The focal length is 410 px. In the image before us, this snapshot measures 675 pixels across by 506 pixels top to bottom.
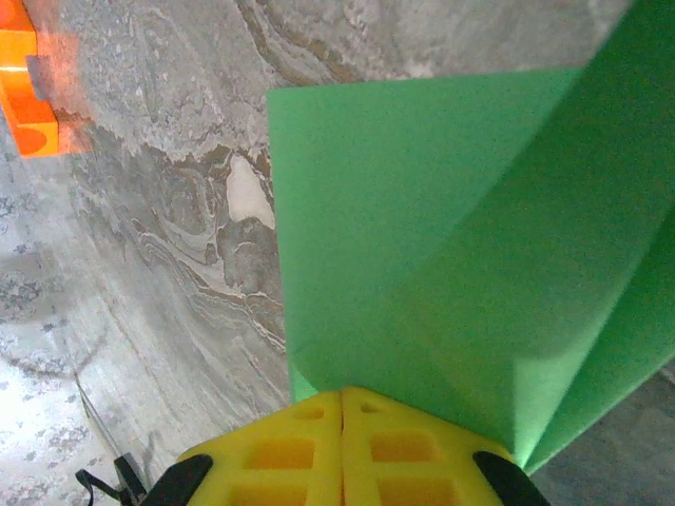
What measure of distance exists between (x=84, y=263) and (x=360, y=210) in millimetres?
285

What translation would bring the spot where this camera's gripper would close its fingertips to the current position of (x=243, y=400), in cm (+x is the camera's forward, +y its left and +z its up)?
(5.0, 3.4, -1.6)

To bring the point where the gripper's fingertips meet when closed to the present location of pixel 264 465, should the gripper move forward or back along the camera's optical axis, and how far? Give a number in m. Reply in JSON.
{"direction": "back", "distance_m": 0.022}

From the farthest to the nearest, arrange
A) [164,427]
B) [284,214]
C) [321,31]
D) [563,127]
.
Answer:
[164,427], [284,214], [321,31], [563,127]

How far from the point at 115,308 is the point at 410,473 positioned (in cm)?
25.1

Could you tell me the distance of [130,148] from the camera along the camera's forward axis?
15.6cm

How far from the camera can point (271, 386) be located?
0.405 feet

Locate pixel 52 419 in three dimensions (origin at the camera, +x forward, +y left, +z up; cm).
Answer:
(58.8, 41.4, -23.9)

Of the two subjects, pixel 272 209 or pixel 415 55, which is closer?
pixel 415 55

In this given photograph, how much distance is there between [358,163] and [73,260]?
1.103 feet

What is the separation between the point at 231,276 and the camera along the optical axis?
122 mm

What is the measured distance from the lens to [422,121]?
2.35 inches

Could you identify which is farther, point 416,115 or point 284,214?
point 284,214

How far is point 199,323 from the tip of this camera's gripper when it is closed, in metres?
0.08

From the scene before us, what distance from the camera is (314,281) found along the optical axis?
0.296 ft

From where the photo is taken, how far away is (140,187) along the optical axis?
0.526ft

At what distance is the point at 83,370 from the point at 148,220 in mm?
425

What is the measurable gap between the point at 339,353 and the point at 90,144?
0.18 metres

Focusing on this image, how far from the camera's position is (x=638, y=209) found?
0.143 feet

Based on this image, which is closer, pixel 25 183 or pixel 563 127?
pixel 563 127

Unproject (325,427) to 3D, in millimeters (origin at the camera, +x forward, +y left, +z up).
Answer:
(73, 2, -31)

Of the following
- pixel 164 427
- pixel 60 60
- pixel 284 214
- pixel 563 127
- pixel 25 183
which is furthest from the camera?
pixel 25 183

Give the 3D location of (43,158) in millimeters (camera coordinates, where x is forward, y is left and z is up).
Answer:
(300, 217, 70)

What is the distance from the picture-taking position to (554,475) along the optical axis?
61 mm

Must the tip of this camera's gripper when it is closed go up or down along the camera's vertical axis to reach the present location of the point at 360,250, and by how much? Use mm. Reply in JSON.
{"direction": "up", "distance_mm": 36}

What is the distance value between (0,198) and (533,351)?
646mm

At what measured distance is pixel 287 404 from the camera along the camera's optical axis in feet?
0.39
